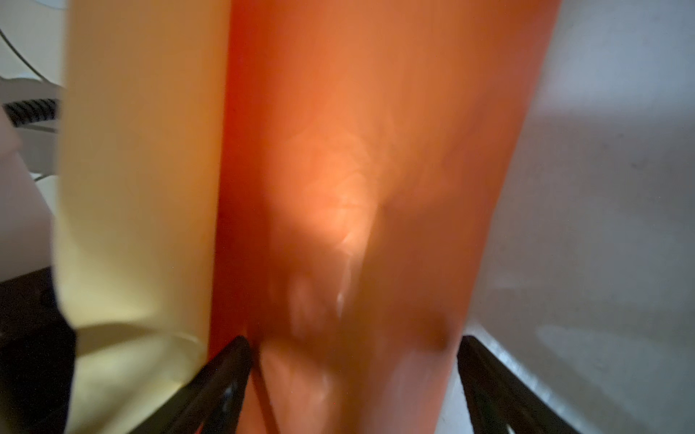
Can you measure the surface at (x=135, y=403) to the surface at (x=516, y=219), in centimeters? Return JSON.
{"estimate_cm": 14.1}
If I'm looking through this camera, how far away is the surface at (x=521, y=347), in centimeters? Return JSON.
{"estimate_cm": 9.9}
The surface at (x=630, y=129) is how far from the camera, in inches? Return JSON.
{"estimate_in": 3.1}
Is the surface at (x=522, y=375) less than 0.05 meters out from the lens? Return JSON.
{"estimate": false}
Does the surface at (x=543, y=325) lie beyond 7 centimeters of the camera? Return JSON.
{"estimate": true}
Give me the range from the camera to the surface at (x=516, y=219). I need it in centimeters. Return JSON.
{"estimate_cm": 10.0}
